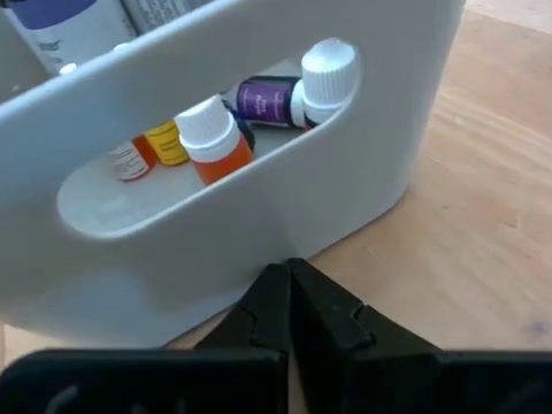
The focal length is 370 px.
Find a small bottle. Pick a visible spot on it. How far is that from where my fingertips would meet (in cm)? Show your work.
Where the fingertips would meet: at (285, 272), depth: about 10.9 cm
Small bottle: at (211, 137), depth: about 11.5 cm
Forward = object depth - fingertip depth = 11.5 - 10.9 = 0.6 cm
Right of the fingertips: about -2.2 cm
Down from the fingertips: about -4.1 cm
Distance = sqrt(forward^2 + right^2 + down^2) = sqrt(0.6^2 + (-2.2)^2 + (-4.1)^2) = 4.7 cm
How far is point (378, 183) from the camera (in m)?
0.099
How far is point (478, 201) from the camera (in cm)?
10.6
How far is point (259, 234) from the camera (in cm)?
9.2
